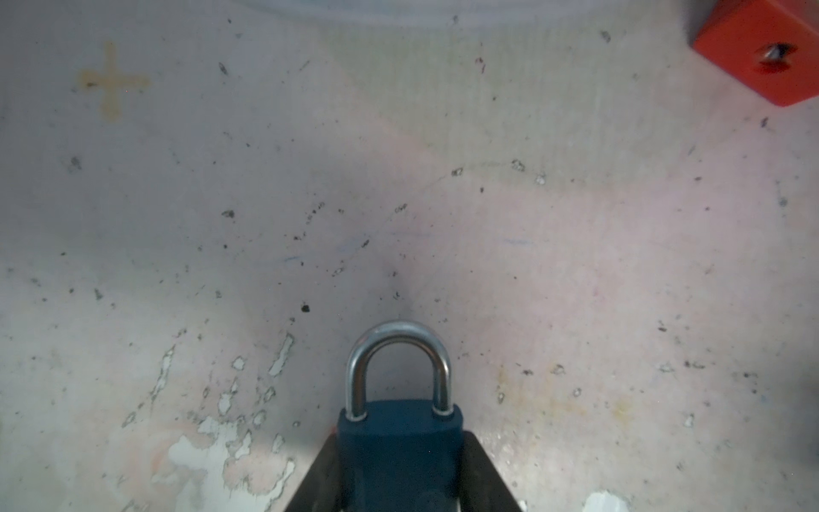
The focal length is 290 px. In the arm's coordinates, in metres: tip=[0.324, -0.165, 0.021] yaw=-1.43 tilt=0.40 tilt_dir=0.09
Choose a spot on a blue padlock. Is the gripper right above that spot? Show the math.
Blue padlock: pixel (399, 447)
Where the gripper would land: (395, 446)
Gap right in the image ≈ 0.001 m
Gap up in the image ≈ 0.008 m
Image right, in the arm's axes = (cos(yaw), sin(yaw)) = (cos(-1.43), sin(-1.43)) = (0.140, -0.990)
Image up, in the arm's axes = (-sin(yaw), cos(yaw)) = (0.990, 0.140)
Move = gap right × image right + gap up × image up = 0.001 × (0.140, -0.990) + 0.008 × (0.990, 0.140) = (0.008, 0.000) m
New position = tip + move = (0.324, -0.165) + (0.008, 0.000) = (0.332, -0.165) m
Distance to move = √(0.008² + 0.000²) = 0.008 m
Lined up (within 0.02 m)? 0.008 < 0.02, so yes
